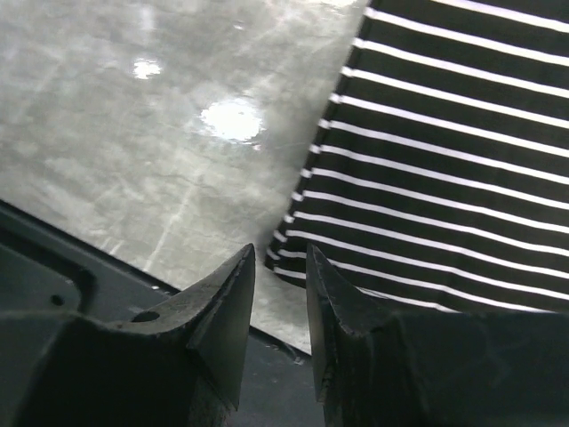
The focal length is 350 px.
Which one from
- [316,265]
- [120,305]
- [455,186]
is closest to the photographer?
[316,265]

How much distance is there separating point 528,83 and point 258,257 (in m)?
0.12

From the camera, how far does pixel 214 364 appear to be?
2.93 inches

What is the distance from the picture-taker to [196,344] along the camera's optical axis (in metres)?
0.06

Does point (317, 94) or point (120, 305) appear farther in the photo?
point (120, 305)

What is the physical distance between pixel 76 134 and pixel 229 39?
7.7cm

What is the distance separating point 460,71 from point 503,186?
49 mm

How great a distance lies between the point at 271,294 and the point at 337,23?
4.59 inches

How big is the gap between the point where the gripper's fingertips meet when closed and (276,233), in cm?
1.0

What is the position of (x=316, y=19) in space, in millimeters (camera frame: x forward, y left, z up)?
(123, -9, 68)

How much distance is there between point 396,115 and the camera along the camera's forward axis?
0.431 ft

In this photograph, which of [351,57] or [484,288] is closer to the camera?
[351,57]

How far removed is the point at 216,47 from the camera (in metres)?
0.13

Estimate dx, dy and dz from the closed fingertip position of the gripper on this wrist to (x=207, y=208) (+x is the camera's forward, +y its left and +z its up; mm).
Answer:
(4, 31, 20)

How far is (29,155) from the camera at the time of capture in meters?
0.15

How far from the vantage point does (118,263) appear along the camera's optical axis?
16.7 cm

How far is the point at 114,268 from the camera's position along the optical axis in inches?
6.59

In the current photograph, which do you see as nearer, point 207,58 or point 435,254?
point 207,58

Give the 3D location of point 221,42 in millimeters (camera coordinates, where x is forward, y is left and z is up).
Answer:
(128, 26, 63)

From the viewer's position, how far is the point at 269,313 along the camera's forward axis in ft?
0.56

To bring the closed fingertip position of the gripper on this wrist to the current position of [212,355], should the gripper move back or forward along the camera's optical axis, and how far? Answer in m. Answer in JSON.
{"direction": "back", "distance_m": 0.078}

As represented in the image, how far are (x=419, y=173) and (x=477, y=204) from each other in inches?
1.09

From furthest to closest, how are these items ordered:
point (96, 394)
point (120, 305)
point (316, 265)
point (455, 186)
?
point (120, 305)
point (455, 186)
point (316, 265)
point (96, 394)

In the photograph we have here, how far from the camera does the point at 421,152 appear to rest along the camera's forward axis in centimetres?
13.6

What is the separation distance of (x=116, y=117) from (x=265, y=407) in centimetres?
16.4

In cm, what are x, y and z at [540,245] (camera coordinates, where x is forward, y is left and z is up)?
(14.5, -10.5, -1.4)

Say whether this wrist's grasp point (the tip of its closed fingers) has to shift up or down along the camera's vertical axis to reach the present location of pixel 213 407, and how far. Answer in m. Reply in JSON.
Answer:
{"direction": "down", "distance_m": 0.025}
